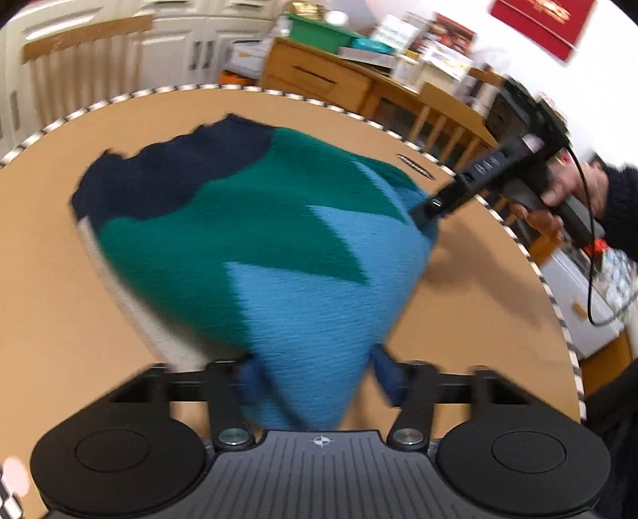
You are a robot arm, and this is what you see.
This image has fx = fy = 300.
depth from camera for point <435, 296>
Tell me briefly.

I'd estimate 31.4 cm.

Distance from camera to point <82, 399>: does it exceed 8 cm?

Yes

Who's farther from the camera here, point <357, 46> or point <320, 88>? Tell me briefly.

It would be point <320, 88>.

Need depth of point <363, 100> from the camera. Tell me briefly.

Close to 89.4 cm.

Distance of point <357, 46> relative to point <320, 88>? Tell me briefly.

My estimate is 21.4 cm.

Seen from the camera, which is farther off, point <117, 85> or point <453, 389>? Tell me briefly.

The more distant is point <117, 85>.

